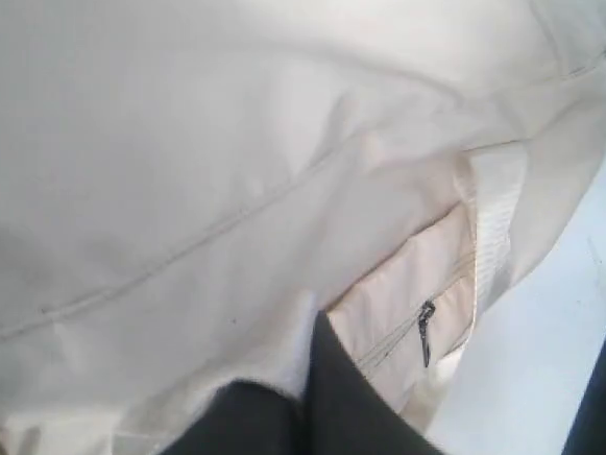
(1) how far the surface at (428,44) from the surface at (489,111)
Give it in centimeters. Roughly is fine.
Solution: 7 cm
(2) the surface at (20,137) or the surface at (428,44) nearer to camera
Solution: the surface at (20,137)
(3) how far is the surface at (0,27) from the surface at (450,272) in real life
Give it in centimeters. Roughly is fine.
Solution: 28 cm
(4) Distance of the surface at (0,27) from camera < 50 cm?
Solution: yes
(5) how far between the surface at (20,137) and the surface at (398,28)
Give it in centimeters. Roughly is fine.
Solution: 24 cm
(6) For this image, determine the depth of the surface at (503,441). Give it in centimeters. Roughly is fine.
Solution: 37 cm
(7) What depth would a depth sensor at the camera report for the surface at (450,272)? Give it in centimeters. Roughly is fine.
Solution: 34 cm
